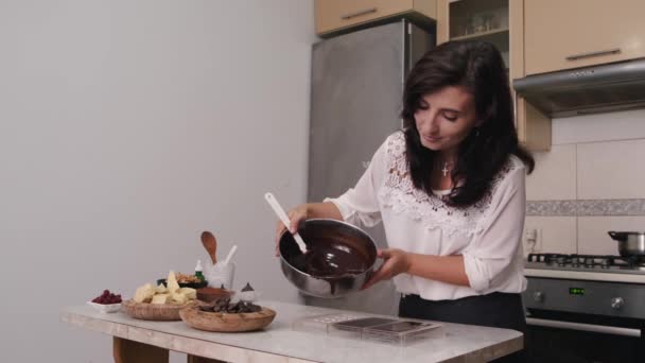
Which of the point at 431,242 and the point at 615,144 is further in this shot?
the point at 615,144

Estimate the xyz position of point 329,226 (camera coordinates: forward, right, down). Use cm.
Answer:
(130, 1, 9)

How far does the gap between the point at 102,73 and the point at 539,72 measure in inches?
64.6

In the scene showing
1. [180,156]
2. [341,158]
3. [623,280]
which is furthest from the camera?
[341,158]

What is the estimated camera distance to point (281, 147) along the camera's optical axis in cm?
291

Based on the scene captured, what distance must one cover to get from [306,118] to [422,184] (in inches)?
67.1

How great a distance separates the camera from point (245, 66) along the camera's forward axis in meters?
2.74

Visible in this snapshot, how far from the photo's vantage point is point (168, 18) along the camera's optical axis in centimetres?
243

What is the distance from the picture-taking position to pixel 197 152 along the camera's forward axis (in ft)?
8.23

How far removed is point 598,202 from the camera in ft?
8.54

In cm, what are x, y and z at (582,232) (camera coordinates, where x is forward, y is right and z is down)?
(264, 109, 22)

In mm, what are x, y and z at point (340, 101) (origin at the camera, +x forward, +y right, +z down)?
(2943, 82, -374)

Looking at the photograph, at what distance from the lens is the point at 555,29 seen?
244 cm

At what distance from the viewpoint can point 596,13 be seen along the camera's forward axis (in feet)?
7.67

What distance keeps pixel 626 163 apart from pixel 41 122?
220cm

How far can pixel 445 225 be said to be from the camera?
1.36 m

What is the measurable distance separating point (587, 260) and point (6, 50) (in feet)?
6.84

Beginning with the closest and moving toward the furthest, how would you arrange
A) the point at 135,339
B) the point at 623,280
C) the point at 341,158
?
the point at 135,339 < the point at 623,280 < the point at 341,158

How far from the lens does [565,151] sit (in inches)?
107

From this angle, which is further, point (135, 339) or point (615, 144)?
point (615, 144)

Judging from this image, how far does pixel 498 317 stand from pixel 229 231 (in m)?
1.48

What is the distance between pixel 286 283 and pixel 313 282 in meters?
1.87

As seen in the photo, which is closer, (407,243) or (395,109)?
(407,243)
